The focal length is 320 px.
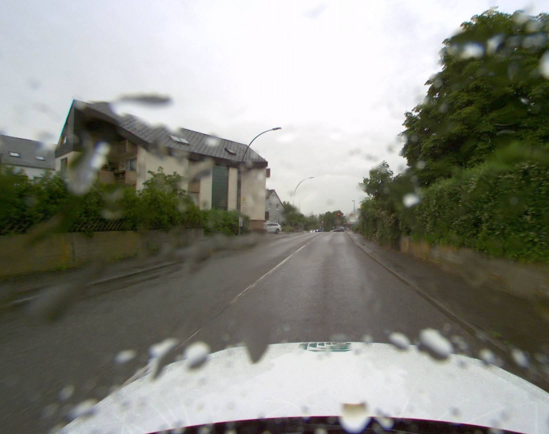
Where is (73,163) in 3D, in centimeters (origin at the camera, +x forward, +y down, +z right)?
(3036, -451, -1676)

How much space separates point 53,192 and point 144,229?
4.31 m

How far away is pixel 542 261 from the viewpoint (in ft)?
16.5

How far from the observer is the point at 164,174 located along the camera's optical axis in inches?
1069

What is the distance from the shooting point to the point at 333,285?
7.79 m

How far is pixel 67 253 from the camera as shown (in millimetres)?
10434

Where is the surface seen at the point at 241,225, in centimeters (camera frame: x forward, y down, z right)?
(2957, 72, -276)

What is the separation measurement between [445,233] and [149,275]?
29.9ft

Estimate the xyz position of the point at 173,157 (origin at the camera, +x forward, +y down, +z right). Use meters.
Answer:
(30.67, -5.27, -8.76)

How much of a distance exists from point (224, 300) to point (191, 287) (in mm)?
1756

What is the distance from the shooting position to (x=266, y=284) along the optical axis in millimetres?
8118

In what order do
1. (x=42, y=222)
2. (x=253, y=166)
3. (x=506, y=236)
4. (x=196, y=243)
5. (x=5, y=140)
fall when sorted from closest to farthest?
(x=506, y=236), (x=42, y=222), (x=196, y=243), (x=253, y=166), (x=5, y=140)

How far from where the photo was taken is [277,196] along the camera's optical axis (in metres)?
71.1

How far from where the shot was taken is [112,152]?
100ft

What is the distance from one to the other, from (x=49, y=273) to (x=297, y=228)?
59049 mm

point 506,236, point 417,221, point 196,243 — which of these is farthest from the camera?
point 196,243

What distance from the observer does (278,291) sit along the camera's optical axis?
7.40 m

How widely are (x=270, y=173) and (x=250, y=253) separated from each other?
25.7 m

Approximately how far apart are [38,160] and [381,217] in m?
40.1

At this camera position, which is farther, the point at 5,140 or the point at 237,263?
the point at 5,140

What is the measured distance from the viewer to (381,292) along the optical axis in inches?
267

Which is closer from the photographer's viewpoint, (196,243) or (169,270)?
(169,270)

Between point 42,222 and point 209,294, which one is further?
point 42,222
